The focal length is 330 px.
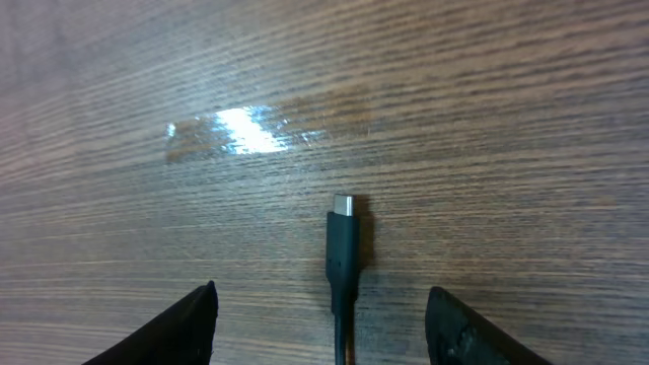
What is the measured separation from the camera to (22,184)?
0.185 metres

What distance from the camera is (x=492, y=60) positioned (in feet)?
0.314

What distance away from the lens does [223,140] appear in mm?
132

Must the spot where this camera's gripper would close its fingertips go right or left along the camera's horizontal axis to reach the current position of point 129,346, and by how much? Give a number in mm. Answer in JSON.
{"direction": "left", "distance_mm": 36}

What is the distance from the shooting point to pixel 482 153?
98mm

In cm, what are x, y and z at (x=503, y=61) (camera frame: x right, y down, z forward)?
(5.3, -3.5, 9.5)

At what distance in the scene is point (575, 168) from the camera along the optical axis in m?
0.090

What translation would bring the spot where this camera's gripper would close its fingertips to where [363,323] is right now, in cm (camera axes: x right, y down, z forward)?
(1.5, 1.5, 2.0)

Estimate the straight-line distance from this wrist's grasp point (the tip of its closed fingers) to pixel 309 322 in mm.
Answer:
34

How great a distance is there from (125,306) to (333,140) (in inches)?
5.25

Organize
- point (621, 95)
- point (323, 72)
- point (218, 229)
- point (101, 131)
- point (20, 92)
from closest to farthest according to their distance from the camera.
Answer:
1. point (621, 95)
2. point (323, 72)
3. point (218, 229)
4. point (101, 131)
5. point (20, 92)

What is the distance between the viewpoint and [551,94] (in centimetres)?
9.1

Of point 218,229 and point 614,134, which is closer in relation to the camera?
point 614,134

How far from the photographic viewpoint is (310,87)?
0.384 feet

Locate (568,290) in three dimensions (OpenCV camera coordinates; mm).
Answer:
(70, 31, 92)

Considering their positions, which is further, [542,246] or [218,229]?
[218,229]

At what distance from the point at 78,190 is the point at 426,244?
0.171 m

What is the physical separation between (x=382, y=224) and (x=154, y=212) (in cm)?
10.3

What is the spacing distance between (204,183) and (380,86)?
81 mm

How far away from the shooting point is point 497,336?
6.5 cm

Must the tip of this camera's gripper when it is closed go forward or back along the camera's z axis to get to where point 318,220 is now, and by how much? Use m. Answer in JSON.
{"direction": "forward", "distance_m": 0.024}

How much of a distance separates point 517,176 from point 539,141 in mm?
11

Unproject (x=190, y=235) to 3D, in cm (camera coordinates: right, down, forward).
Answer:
(-5.7, 2.3, 14.1)

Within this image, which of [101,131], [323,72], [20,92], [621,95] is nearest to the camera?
[621,95]

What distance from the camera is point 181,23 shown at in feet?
0.448
